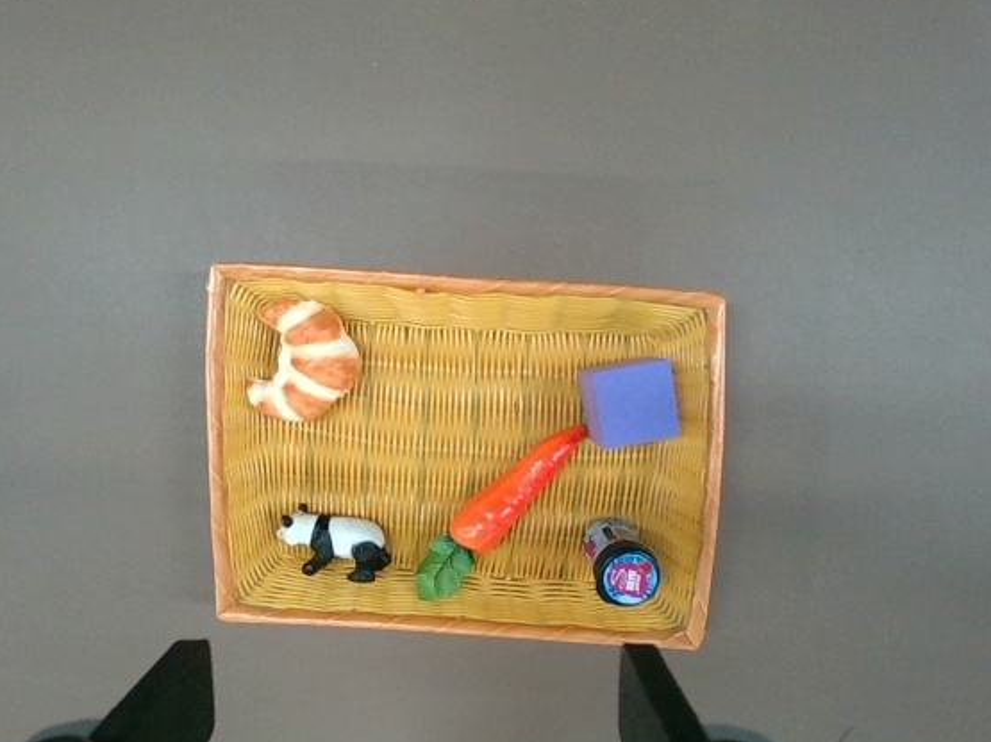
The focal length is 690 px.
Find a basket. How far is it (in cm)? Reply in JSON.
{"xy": [472, 361], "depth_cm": 58.8}
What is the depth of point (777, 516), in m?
0.61
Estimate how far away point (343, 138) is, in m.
0.57
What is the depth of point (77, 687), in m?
0.63
